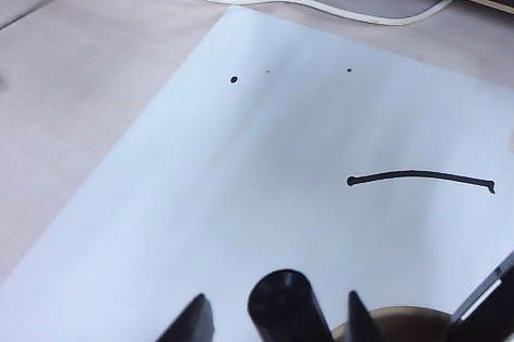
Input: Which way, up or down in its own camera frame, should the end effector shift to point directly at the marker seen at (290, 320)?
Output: Down.
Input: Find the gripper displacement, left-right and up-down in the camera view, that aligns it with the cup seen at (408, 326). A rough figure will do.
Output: 33mm right; 53mm down.
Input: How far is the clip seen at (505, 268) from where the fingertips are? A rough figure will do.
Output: Around 57mm.
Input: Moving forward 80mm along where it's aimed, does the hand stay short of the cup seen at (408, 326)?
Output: Nope.
